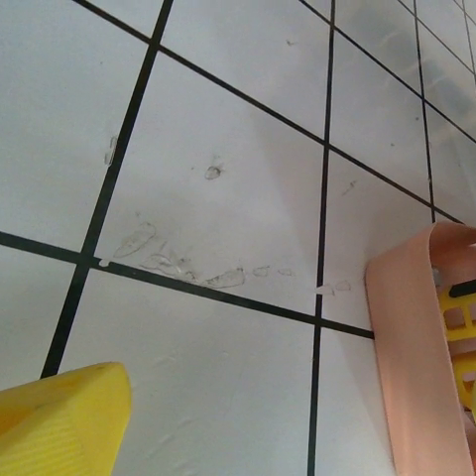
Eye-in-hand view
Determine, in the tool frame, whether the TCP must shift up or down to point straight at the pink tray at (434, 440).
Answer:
down
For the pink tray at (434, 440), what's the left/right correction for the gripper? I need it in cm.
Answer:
5.6 to the right
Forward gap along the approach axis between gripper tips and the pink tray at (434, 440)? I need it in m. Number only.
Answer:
0.039
